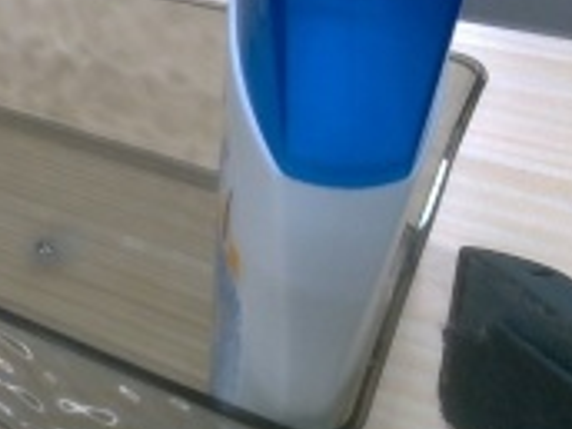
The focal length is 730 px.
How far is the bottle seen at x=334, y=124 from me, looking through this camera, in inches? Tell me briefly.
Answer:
Somewhere near 4.3 inches.
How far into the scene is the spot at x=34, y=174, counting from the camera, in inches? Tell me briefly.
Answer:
Looks like 12.1 inches.
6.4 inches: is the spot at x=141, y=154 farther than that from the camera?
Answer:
Yes.
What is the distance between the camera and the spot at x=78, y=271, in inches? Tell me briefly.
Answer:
That's 10.7 inches.
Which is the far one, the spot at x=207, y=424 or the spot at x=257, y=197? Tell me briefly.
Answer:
The spot at x=207, y=424 lies farther out.
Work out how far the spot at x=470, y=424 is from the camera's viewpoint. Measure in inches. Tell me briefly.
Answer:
Estimated at 3.9 inches.
